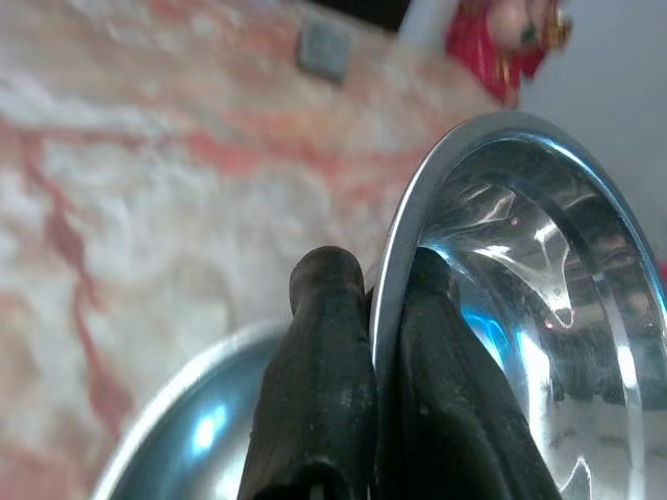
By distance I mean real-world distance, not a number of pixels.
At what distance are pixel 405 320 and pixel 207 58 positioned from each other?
42.1 cm

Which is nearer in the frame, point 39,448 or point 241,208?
point 39,448

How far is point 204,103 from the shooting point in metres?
0.356

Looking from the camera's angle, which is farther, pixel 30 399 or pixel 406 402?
pixel 30 399

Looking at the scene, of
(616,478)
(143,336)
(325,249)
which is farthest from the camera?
(143,336)

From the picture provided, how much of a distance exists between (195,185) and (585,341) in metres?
0.238

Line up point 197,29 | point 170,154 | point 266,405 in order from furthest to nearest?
point 197,29
point 170,154
point 266,405

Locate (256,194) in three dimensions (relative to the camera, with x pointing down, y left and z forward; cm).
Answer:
(-3.9, 5.4, 29.7)

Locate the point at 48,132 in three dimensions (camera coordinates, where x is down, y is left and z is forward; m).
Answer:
(-0.075, 0.182, 0.266)

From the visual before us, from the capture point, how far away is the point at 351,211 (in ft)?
1.061

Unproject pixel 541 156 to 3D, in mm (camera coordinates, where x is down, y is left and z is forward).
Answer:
(-29, -64, 128)

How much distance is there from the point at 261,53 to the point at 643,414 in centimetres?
46.8

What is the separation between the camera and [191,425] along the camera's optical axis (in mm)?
162

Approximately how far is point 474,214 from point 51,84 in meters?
0.315

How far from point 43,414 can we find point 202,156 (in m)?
0.195

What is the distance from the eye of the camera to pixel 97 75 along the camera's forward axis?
0.328 m

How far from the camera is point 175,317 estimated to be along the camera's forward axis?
0.210 metres

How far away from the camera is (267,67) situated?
449mm

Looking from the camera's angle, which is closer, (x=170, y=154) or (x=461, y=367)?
(x=461, y=367)

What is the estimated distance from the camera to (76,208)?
23.4 centimetres

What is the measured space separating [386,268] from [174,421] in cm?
12.5

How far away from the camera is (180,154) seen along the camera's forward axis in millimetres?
297

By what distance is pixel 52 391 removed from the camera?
169mm
